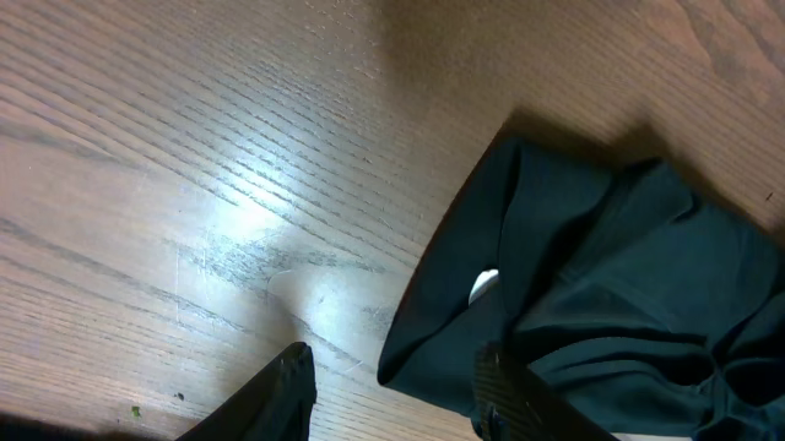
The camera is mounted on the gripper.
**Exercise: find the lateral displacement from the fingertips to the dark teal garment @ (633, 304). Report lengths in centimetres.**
Right by 14.2 cm.

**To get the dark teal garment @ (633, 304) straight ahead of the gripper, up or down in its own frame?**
Down.

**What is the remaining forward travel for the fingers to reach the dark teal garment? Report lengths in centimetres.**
12.0 cm.

